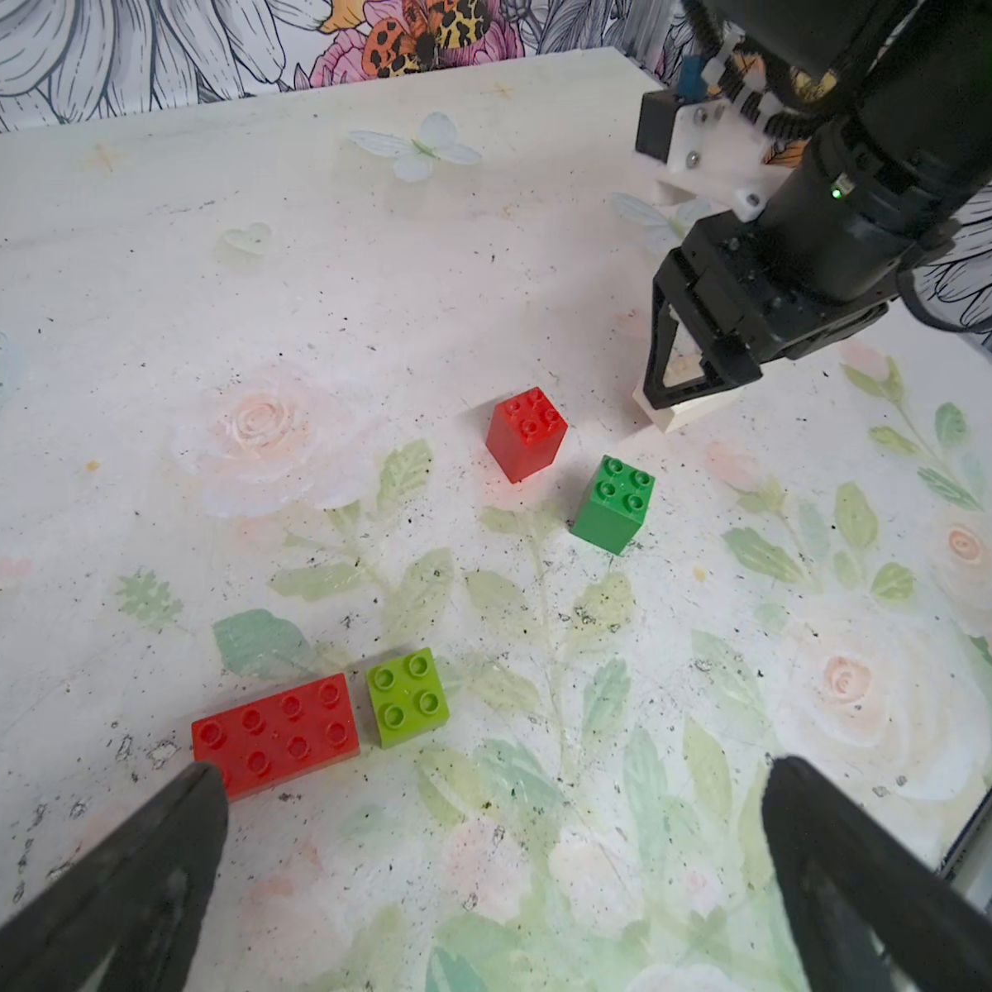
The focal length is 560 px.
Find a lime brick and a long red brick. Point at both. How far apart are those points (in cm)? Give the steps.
Lime brick: pixel (409, 698), depth ≈ 24.7 cm
Long red brick: pixel (276, 733), depth ≈ 23.2 cm
Difference across the image ≈ 5.4 cm
Depth difference = 24.7 − 23.2 = 1.5 cm
Straight-line distance = √(difference across the image² + depth difference²) = √(5.4² + 1.5²) = 5.6 cm
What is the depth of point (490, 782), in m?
0.254
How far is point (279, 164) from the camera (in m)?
0.455
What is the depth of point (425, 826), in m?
0.241
